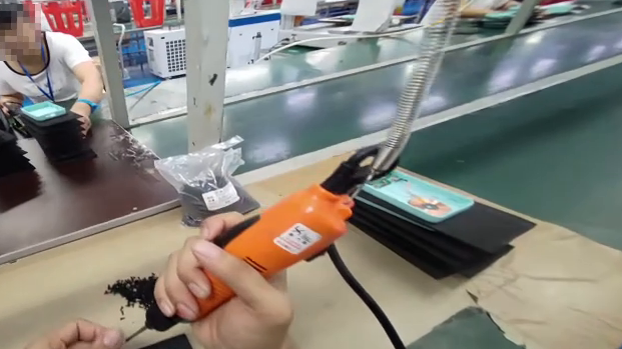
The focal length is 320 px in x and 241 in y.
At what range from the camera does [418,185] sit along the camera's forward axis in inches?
22.66

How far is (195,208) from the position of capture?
47.9cm

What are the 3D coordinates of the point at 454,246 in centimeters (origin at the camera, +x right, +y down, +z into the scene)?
(14.1, 10.3, 49.7)

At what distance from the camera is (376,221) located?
21.63 inches

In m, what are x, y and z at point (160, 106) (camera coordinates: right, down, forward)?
(-0.468, -0.309, 1.000)

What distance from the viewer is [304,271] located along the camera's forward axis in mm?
432

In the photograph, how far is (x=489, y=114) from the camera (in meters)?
1.13

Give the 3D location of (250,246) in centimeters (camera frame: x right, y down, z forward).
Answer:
(-3.8, 6.6, 23.3)

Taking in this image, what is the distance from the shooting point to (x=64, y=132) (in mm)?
544

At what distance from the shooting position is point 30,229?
1.485ft

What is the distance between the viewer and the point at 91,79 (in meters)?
0.83

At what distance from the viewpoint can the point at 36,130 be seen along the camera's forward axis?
511mm
